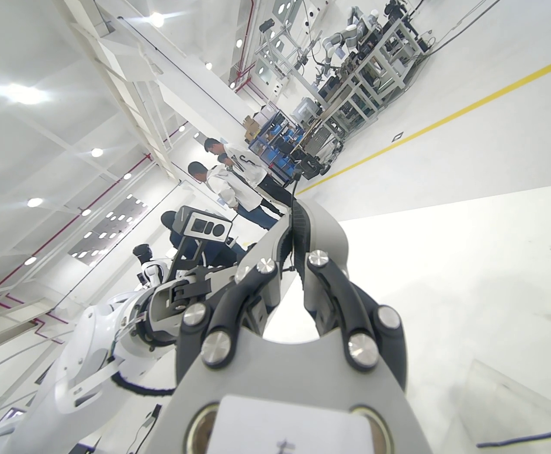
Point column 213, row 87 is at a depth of 418.7 cm.
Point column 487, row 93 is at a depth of 133.8 cm.
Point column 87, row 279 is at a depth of 577.1 cm.
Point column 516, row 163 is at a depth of 90.4 cm.
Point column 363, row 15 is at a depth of 279.0 cm.
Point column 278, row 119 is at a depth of 477.0 cm.
